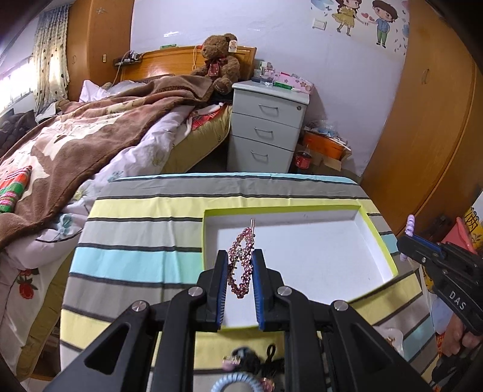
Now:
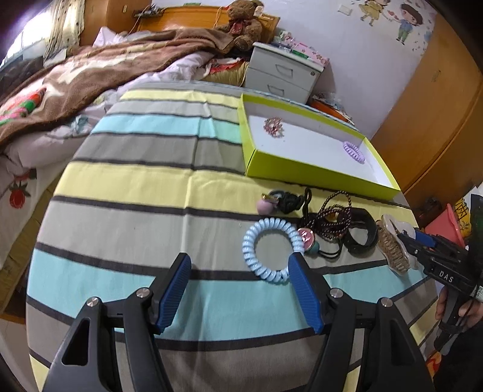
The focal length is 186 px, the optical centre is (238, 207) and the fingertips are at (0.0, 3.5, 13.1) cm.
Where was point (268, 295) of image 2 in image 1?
out of view
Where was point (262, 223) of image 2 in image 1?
[225, 379]
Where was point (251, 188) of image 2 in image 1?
[217, 343]
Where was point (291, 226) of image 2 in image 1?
[252, 379]
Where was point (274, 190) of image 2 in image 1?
[239, 346]
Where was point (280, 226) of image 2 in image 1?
[242, 380]
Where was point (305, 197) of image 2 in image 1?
[268, 354]
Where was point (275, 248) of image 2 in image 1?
out of view
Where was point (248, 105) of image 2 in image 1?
[216, 219]
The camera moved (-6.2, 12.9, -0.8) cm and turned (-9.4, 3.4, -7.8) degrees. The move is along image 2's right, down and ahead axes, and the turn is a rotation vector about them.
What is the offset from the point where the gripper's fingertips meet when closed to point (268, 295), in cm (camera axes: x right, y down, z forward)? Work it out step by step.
In image 1: out of view, so can't triangulate
Estimated depth ≈ 12.8 cm
Right of the camera ≈ 2.2 cm
Down from the camera ≈ 6.7 cm
Offset = (right, down, depth) - fingertips = (2.2, 6.7, 12.8) - (0.0, 3.5, 13.1) = (2.2, 3.2, -0.3) cm
Would the fingertips close on that exact spot? no
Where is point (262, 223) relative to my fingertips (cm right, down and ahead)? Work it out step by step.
In image 1: (225, 379)
Lens distortion: too large to triangulate
Estimated depth ≈ 15.5 cm
Right of the camera = (x - centre x) * depth / focal length = (262 - 238) * 15.5 / 186 = 2.0 cm
Down from the camera = (y - centre y) * depth / focal length = (223 - 207) * 15.5 / 186 = 1.3 cm
Offset = (right, down, depth) - fingertips = (2.0, 1.3, 15.5) - (0.0, 3.5, 13.1) = (2.0, -2.2, 2.4) cm
Would the fingertips close on that exact spot? no
